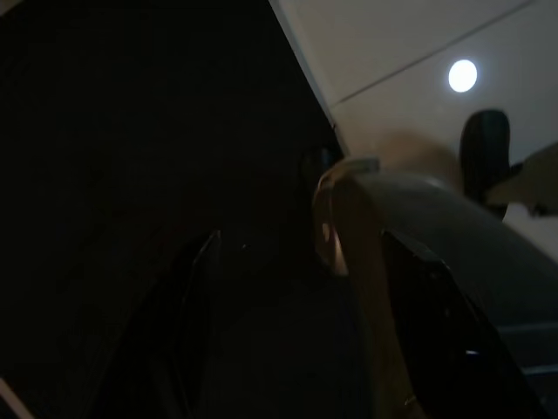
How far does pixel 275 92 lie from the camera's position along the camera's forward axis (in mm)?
567

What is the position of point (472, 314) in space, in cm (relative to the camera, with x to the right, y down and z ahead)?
(4.1, 2.2, 7.3)

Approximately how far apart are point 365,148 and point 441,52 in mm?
186

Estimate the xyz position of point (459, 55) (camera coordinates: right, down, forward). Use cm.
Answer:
(28.1, -24.3, 54.3)

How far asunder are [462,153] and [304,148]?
259 mm

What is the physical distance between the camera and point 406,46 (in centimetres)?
54.3

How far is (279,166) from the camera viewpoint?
1.934 ft

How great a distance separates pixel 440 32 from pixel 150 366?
62.1 centimetres

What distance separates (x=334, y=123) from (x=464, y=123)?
0.212 metres

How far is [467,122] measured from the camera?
0.557 metres

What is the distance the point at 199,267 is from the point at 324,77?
53.6cm

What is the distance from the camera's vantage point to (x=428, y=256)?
0.087 m

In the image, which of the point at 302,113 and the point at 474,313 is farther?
the point at 302,113

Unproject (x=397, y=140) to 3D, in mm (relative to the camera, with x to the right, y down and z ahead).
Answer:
(195, -116, 582)

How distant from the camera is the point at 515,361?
2.60 inches

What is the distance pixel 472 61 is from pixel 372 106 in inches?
6.49

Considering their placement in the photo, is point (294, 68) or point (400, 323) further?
point (294, 68)

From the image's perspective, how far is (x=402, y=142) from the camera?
58.2 centimetres

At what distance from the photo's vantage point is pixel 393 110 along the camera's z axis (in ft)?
1.878

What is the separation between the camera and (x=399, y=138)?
0.581 m
